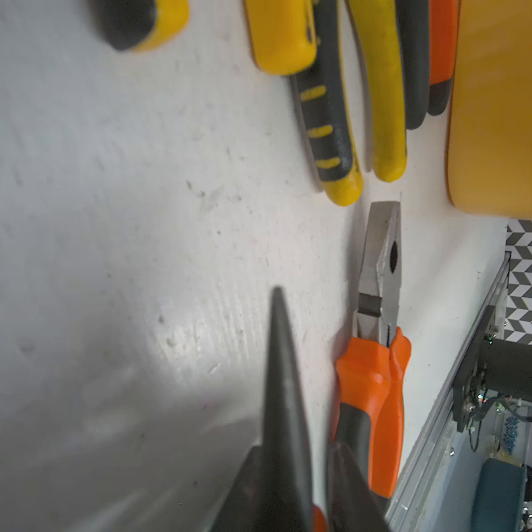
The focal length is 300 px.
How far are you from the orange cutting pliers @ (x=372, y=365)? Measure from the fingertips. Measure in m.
0.052 metres in a straight line.
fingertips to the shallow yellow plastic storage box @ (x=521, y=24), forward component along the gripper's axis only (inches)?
6.3 inches along the approach axis.
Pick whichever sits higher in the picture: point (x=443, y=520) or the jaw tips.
In the picture, the jaw tips appear higher than point (x=443, y=520).
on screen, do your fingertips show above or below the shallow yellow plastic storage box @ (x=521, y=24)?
The fingertips appear below the shallow yellow plastic storage box @ (x=521, y=24) in the photo.
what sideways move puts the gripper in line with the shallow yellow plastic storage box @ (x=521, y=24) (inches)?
5.4 inches to the right, roughly.
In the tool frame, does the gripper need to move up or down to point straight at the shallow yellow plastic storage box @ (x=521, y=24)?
Go up.
